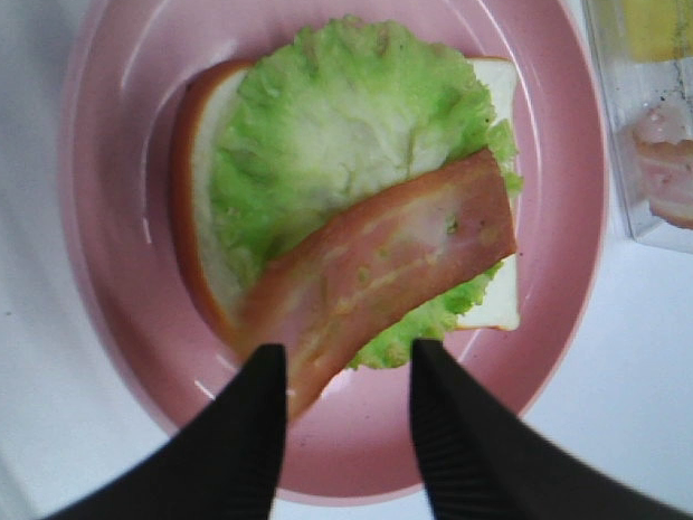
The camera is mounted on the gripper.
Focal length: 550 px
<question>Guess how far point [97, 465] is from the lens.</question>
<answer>0.175 meters</answer>
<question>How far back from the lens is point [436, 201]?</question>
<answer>0.185 meters</answer>
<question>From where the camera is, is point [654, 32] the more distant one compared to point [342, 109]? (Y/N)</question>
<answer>Y</answer>
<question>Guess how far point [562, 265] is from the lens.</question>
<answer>0.242 meters</answer>
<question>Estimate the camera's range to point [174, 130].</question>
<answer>0.167 meters</answer>
